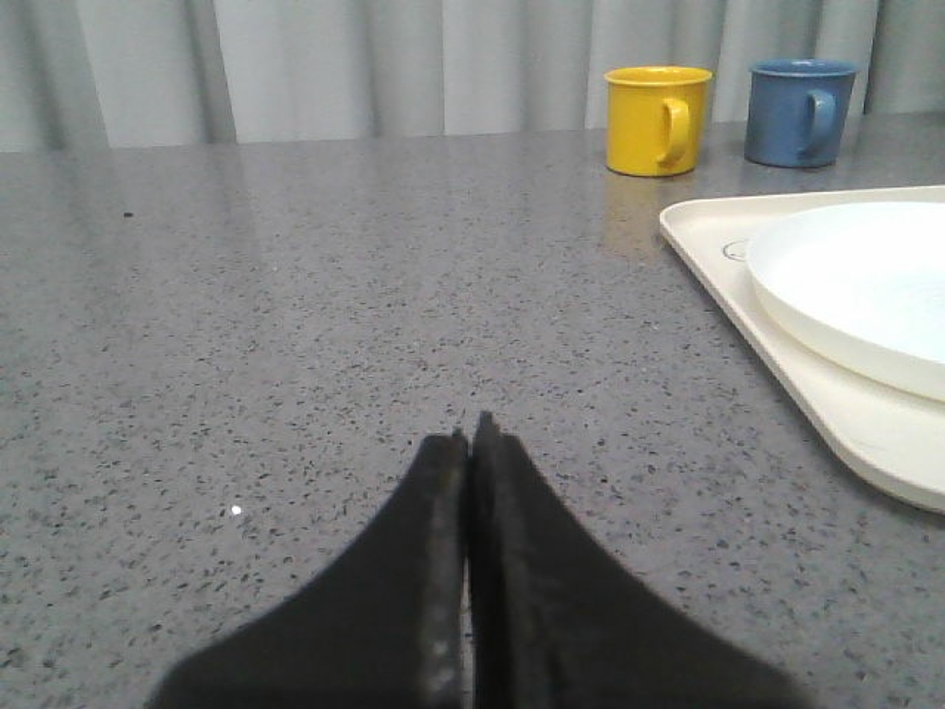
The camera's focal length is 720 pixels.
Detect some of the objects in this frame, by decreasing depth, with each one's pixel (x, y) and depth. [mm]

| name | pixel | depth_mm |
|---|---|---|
| blue mug | [798, 110] | 531 |
| yellow mug | [654, 112] | 522 |
| white plate | [861, 285] | 348 |
| beige tray | [894, 439] | 242 |

